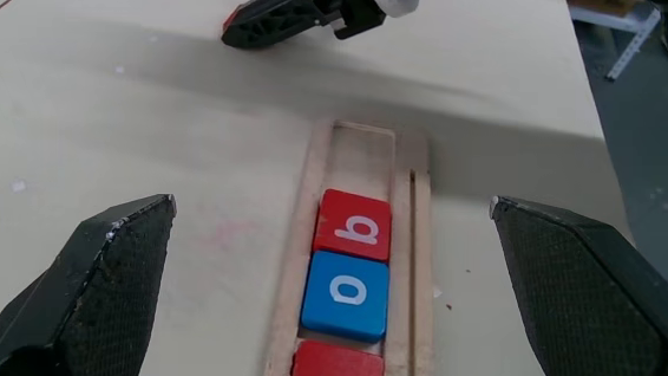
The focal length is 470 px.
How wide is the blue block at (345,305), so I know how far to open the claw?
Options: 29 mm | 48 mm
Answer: 29 mm
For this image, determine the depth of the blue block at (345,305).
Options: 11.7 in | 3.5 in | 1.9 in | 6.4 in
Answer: 6.4 in
